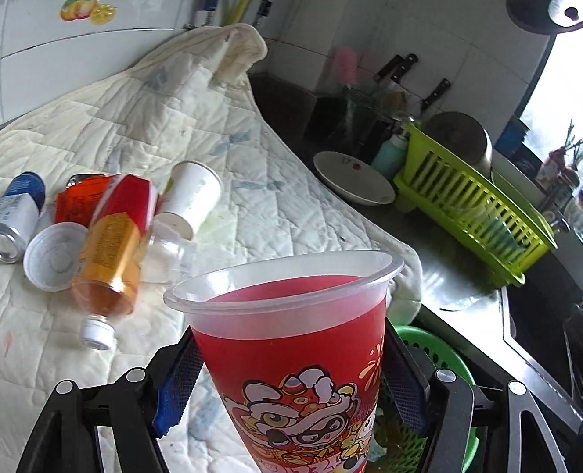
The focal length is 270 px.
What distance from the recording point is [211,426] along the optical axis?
0.576 ft

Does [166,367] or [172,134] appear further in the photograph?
[172,134]

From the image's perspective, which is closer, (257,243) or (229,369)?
(229,369)

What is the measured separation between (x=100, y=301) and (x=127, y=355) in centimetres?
5.7

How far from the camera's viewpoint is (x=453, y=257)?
0.509 m

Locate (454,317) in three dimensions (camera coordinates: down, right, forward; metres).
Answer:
(0.131, 0.271, 0.377)

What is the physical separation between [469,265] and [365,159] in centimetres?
39.5

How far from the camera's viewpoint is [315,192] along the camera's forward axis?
1.527ft

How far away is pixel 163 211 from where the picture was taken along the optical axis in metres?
0.266

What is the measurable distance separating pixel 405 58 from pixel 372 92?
0.164m

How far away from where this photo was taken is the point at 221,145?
0.450m

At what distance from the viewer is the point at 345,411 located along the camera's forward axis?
7.8 cm

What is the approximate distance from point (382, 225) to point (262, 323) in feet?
1.512

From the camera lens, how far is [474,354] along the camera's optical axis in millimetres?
350

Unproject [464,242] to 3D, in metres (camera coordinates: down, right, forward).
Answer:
(0.009, 0.374, 0.500)

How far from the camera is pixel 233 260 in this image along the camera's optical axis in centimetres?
31.3

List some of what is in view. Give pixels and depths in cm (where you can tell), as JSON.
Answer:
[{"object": "blue-white can", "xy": [15, 217]}, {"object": "red cartoon-printed plastic cup", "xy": [294, 353], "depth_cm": 7.0}, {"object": "white paper cup", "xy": [191, 197], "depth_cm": 28.8}, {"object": "orange drink bottle", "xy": [109, 261], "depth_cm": 18.8}, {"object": "red wrapper", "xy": [79, 200], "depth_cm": 26.7}, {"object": "white lid", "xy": [55, 257]}]

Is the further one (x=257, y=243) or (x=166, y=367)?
(x=257, y=243)
